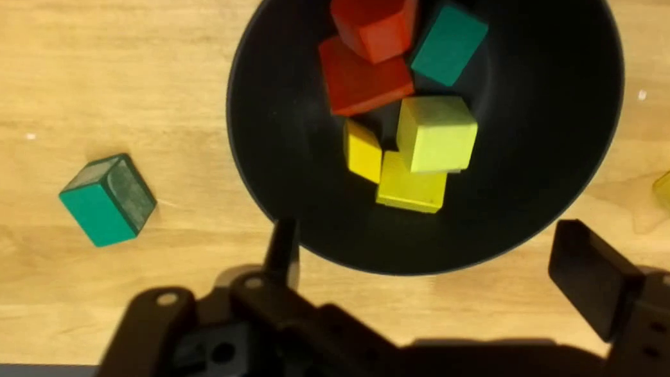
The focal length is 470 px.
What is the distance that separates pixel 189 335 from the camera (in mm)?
104

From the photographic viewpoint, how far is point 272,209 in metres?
0.22

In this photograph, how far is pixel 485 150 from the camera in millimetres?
266

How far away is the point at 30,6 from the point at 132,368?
0.769 feet

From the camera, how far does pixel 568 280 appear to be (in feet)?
0.48

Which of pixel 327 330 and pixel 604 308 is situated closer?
pixel 327 330

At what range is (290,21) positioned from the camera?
8.35 inches

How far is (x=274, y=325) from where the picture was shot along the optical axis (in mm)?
95

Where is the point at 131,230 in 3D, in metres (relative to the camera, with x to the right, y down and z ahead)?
(-0.117, 0.024, 0.274)

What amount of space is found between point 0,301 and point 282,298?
0.35 metres

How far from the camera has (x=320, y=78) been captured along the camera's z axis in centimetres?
25.2

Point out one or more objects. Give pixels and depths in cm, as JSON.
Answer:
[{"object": "bowl", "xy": [542, 136], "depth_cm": 24.0}, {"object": "green block", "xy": [106, 201], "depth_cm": 26.3}, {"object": "cubes", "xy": [437, 133], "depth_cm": 23.5}]

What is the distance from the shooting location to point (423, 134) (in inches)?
9.24

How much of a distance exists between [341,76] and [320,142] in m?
0.04

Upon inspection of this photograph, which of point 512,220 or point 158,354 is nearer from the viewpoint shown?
point 158,354

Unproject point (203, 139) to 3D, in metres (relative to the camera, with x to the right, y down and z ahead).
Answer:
(-0.078, -0.029, 0.283)

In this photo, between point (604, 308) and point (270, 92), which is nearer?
point (604, 308)

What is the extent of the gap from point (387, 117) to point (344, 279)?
0.13 meters
